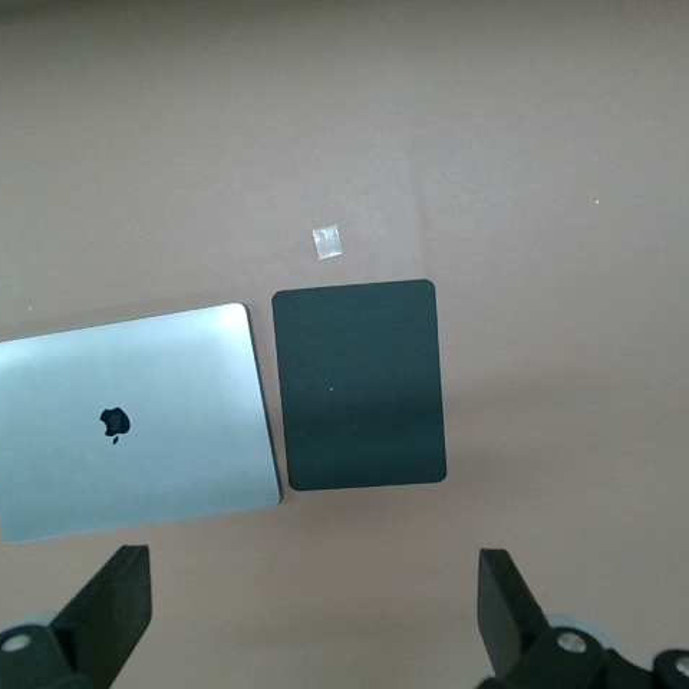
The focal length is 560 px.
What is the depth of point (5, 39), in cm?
54.3
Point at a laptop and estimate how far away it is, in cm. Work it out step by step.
Pixel: (118, 424)
Opposite edges: (103, 324), (137, 524)
Size in pixels = sqrt((137 - 103)^2 + (524 - 324)^2) = 203 px
Physical size ≈ 21.0 cm
Distance = focal length * physical size / size in pixels = 560 * 21.0 / 203 = 57.9 cm
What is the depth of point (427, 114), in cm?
53.4
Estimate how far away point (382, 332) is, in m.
0.556
